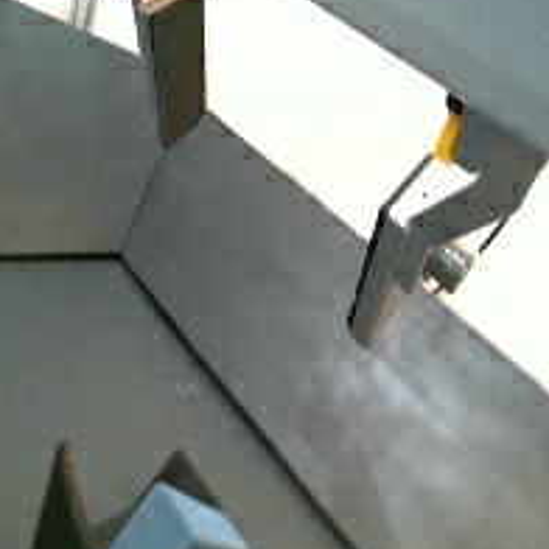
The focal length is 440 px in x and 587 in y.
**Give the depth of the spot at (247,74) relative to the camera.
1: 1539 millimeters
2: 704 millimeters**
2

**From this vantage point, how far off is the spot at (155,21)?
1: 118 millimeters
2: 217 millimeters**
1

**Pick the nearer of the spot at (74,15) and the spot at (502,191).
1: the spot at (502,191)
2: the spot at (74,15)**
1

